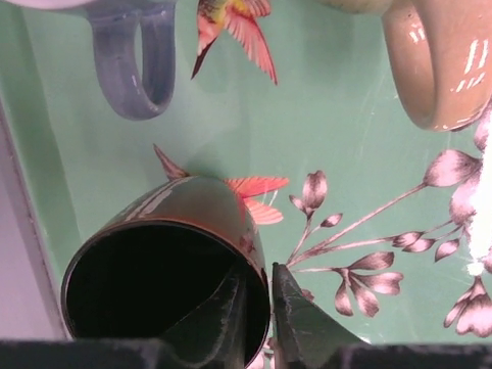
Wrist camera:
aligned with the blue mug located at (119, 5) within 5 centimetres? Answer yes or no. No.
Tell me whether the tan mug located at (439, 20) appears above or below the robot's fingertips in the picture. Above.
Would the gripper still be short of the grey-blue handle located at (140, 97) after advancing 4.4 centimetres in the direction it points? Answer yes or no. No.
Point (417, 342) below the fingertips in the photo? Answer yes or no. Yes.
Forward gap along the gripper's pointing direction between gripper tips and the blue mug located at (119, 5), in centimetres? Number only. 3.3
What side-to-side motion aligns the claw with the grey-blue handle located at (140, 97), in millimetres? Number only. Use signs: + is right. -37
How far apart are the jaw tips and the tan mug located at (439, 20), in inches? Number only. 3.8
